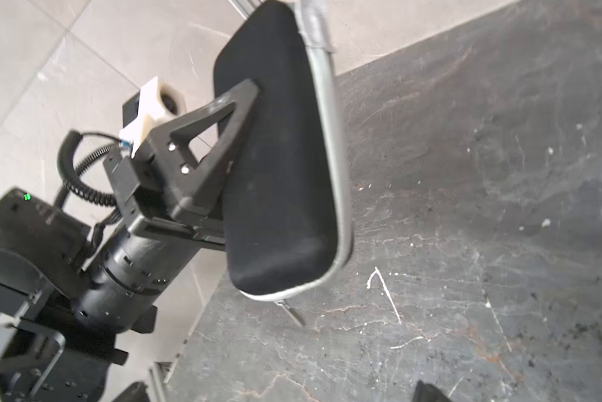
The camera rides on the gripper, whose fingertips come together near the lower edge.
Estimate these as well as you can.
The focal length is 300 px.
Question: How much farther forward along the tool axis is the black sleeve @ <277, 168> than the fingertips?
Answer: 3.6 inches or so.

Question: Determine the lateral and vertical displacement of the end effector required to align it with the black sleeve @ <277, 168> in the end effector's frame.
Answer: The gripper should go 0.2 inches to the left and 1.7 inches up.

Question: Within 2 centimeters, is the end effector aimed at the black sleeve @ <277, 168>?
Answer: no

